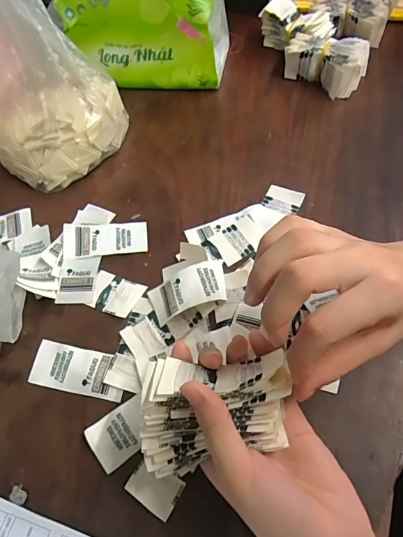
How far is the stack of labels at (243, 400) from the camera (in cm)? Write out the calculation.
Edge pixels: (141, 392), (291, 392)
Actual span ≈ 9.0 cm
Apparent span = 291 − 141 = 150 px
Focal length ≈ 400 px
Depth = focal length × actual span ÷ apparent span = 400 × 9.0 ÷ 150 = 24.0 cm
